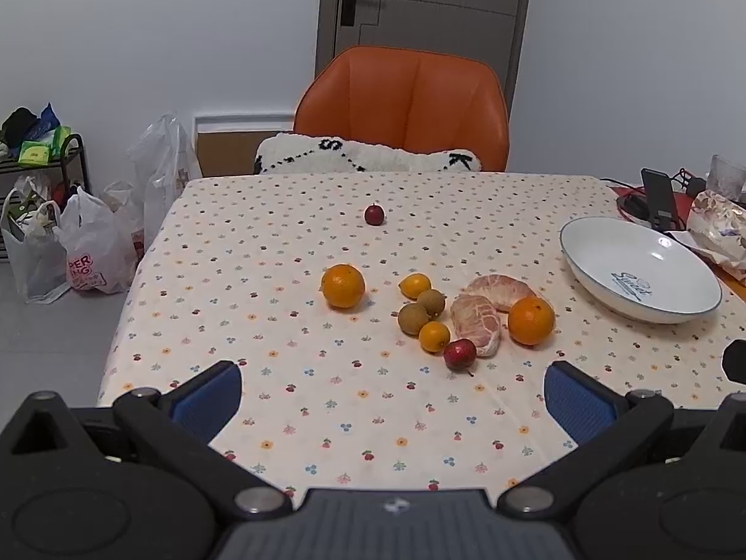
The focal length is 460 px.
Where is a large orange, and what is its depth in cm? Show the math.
Location: (531, 315)
Opposite edges: (512, 338), (547, 303)
Span in the image = √((547 − 512)² + (338 − 303)²) = 49 px
True span ≈ 4.2 cm
Depth = focal length × true span / span in the image = 460 × 4.2 / 49 = 39.4 cm
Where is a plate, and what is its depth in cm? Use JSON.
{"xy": [631, 268], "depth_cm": 51.0}
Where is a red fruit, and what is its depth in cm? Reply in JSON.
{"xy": [459, 354], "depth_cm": 34.1}
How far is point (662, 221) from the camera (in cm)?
62.9
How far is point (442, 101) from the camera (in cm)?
97.2
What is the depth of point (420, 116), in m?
1.00
